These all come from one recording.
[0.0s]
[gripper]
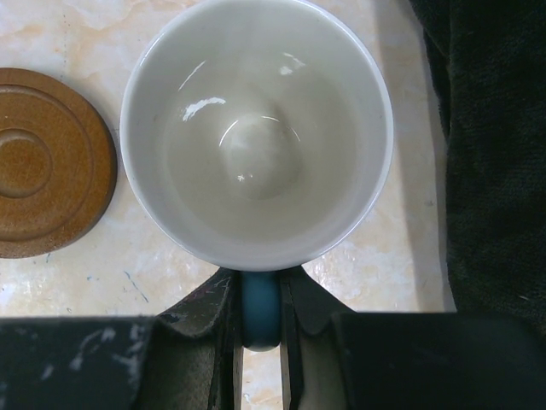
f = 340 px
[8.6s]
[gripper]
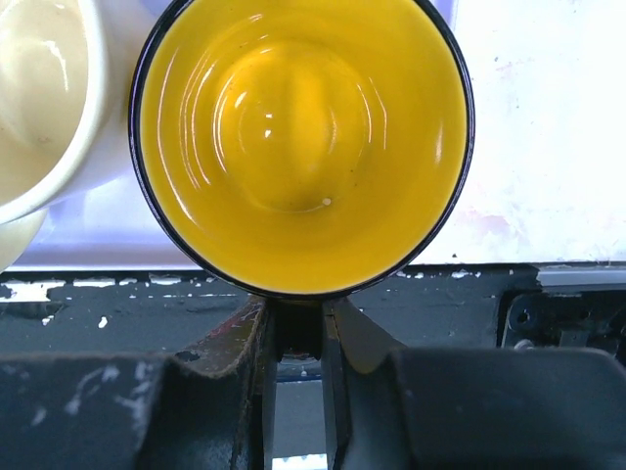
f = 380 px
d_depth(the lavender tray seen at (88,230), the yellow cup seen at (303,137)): 2.6 cm
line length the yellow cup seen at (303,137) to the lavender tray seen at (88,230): 11.1 cm
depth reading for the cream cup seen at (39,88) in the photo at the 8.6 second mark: 15.2 cm
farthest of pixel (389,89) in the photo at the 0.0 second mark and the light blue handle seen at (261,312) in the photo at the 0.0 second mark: Pixel (389,89) in the photo at the 0.0 second mark
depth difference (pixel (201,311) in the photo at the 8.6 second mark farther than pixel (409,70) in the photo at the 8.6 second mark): 8.3 cm
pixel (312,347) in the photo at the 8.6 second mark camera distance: 12.0 cm
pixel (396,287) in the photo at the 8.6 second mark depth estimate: 21.0 cm
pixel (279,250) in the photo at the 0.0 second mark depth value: 10.8 cm
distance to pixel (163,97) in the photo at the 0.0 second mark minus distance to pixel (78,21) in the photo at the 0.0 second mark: -8.6 cm
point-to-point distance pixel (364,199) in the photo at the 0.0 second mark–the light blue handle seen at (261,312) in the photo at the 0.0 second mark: 4.8 cm
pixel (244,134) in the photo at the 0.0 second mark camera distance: 16.7 cm
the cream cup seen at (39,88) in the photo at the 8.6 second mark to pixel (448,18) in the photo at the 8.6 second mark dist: 17.9 cm
